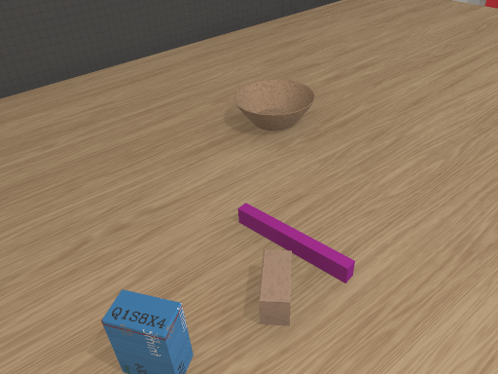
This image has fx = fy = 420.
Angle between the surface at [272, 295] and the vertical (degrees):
88
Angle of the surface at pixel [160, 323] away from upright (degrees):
90
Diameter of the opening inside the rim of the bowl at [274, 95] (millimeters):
107
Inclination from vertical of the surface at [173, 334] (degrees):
0
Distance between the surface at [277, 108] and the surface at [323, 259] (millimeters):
307
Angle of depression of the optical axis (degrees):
37
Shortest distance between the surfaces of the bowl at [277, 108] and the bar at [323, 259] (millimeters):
151
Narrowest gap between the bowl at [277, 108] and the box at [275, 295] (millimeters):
224
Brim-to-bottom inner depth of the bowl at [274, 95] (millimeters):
34
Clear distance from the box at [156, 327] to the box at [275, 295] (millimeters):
55
